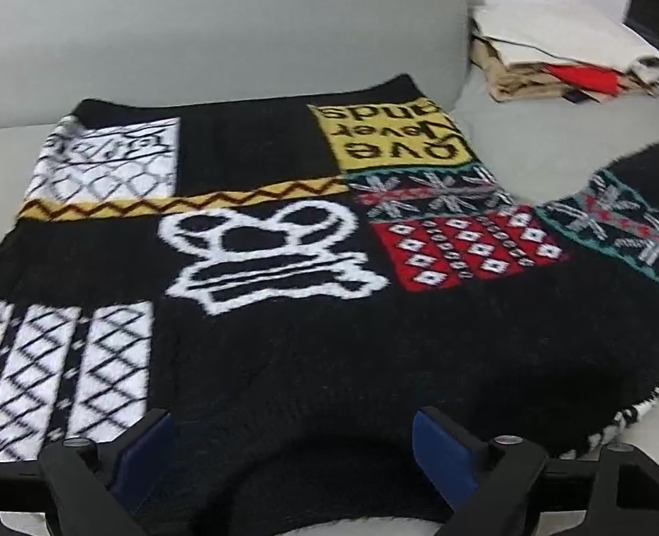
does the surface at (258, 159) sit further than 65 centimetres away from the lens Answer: No
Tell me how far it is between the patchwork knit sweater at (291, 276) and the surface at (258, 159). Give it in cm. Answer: 17.2
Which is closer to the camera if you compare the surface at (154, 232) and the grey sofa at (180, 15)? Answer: surface at (154, 232)
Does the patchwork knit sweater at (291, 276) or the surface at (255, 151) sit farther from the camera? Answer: surface at (255, 151)
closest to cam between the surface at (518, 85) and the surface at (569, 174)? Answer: surface at (569, 174)
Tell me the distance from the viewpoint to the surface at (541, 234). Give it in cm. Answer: 40.0
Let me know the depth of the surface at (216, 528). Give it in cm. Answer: 20.3
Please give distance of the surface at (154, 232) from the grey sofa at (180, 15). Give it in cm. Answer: 33.8
